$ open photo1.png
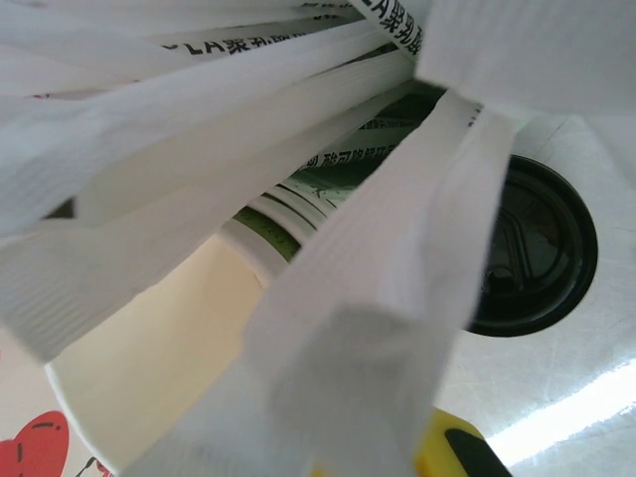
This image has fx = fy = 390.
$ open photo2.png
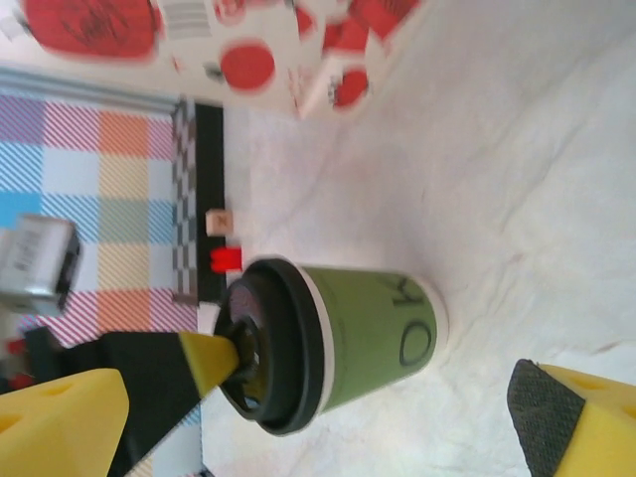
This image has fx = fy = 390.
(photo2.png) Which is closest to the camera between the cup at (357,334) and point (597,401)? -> Point (597,401)
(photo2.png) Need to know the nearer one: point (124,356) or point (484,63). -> Point (124,356)
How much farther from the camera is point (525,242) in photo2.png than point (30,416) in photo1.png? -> 54 mm
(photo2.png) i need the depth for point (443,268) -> 242 mm
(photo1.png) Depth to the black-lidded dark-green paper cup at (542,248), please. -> 198 mm
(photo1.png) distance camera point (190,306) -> 153 mm
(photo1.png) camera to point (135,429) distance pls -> 122 mm
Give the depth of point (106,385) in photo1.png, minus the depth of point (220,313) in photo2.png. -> -96 mm
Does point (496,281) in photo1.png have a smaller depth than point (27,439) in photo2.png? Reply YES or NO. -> NO
